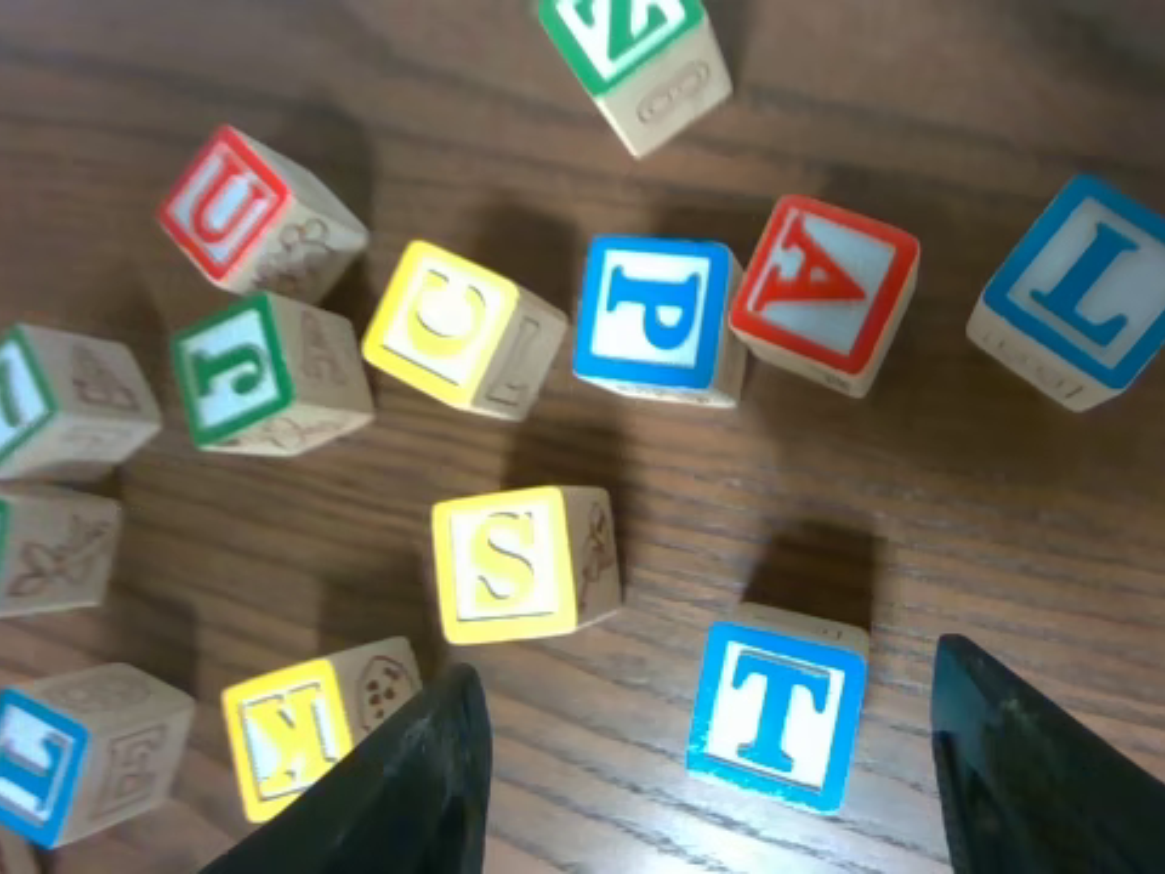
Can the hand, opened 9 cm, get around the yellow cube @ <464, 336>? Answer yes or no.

Yes.

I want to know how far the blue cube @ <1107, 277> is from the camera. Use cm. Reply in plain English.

From the viewpoint of this photo, the blue cube @ <1107, 277> is 14.0 cm away.

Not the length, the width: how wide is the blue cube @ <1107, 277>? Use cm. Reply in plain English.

For the blue cube @ <1107, 277>, the width is 3.0 cm.

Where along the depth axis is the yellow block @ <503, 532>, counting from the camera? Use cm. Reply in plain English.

Looking through the camera, the yellow block @ <503, 532> is about 16.3 cm away.

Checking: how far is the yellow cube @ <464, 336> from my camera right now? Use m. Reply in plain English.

In this image, the depth of the yellow cube @ <464, 336> is roughly 0.170 m.

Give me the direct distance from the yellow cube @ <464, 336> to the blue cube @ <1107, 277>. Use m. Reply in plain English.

The distance from the yellow cube @ <464, 336> to the blue cube @ <1107, 277> is 0.127 m.

